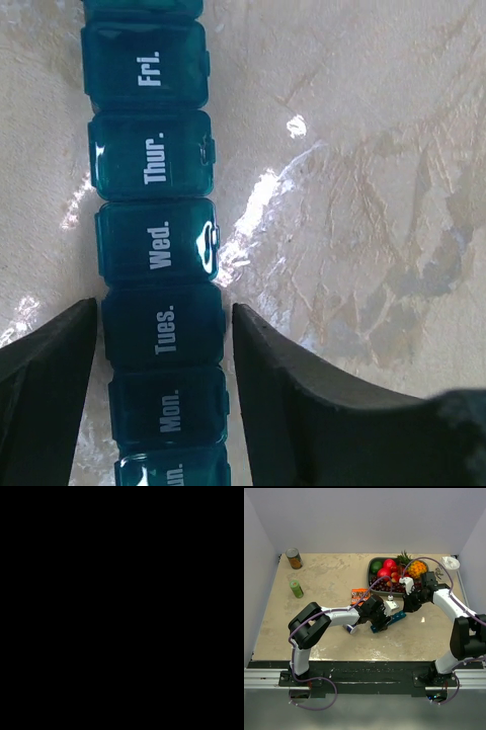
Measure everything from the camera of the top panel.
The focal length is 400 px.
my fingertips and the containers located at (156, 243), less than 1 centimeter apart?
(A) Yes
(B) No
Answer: B
